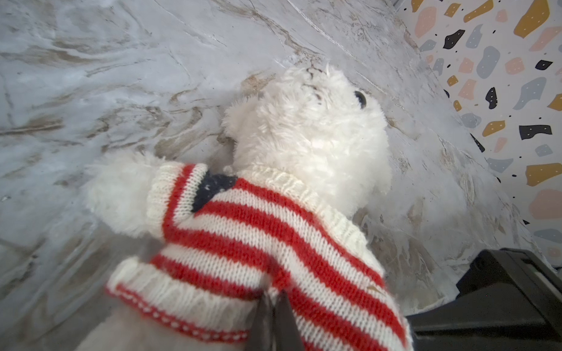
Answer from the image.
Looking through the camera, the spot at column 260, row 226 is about 9.3 centimeters away.
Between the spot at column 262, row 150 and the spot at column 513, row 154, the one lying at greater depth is the spot at column 513, row 154.
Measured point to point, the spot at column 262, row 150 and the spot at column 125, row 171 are 7.6 centimeters apart.
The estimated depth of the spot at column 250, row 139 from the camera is 14.0 centimeters.
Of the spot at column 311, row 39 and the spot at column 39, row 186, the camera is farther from the spot at column 311, row 39.
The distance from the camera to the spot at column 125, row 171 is 10.5 centimeters.
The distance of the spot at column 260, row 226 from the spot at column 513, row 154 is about 66.1 centimeters.
